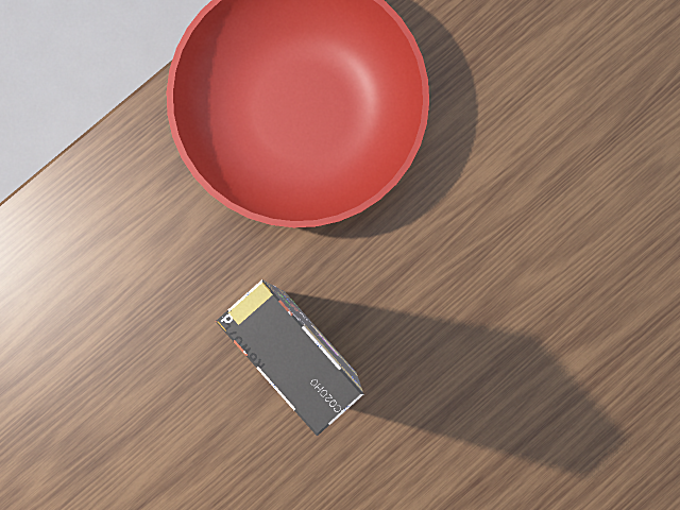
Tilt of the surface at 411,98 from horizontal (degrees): 61 deg
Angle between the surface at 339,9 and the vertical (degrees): 39 deg
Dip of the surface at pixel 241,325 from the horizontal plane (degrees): 0 deg
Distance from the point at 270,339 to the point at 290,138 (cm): 17 cm
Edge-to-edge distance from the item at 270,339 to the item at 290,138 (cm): 3 cm
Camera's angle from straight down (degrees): 4 deg
